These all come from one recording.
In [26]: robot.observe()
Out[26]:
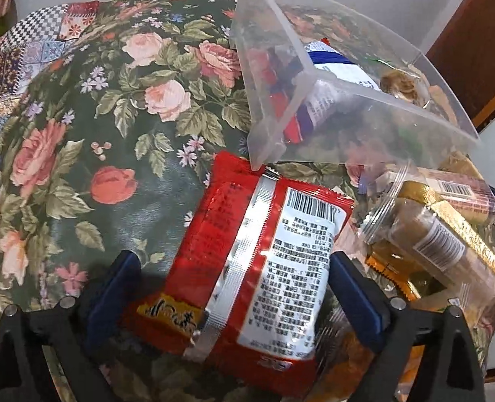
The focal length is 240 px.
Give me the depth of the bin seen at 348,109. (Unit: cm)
9.4 centimeters
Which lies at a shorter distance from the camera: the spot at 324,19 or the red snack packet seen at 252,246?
the red snack packet seen at 252,246
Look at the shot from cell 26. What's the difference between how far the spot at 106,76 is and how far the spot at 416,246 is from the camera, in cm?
3.2 centimeters
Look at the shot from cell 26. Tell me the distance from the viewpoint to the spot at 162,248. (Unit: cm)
11.6 centimeters
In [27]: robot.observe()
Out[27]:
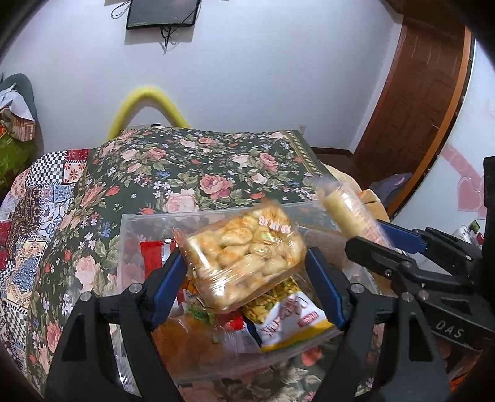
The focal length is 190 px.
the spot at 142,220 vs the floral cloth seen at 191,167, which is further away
the floral cloth seen at 191,167
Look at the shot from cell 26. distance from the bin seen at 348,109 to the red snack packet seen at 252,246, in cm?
7.5 centimeters
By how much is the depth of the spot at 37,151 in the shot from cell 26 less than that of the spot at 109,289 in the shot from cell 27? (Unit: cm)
5.2 centimeters
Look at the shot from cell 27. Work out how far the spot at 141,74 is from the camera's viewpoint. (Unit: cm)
81.1 centimeters
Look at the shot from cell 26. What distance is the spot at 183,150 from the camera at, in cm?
13.9 centimeters
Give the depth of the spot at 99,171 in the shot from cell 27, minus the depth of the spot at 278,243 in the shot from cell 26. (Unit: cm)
21.0 centimeters
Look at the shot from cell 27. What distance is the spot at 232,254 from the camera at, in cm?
9.5 centimeters
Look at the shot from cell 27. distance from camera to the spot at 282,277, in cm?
9.9 centimeters
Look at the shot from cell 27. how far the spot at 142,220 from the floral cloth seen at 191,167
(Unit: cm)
21.7 centimeters
